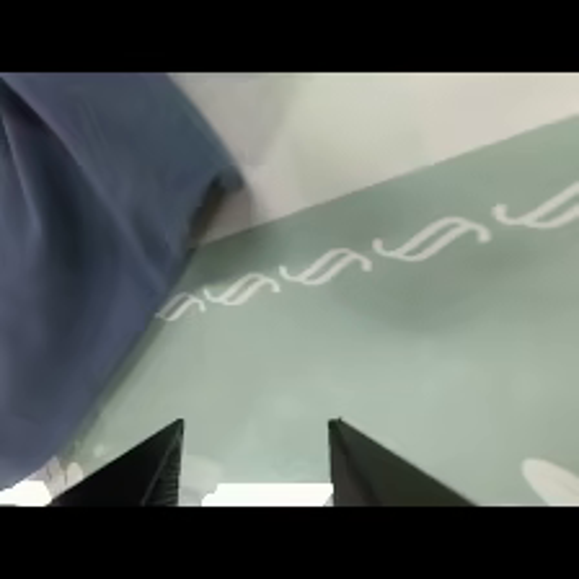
the surface at (215, 210) range from camera ... 21.2 cm
the surface at (432, 202) depth (from camera) ... 16.6 cm
farther of the surface at (246, 195) and the surface at (453, 164) ... the surface at (246, 195)
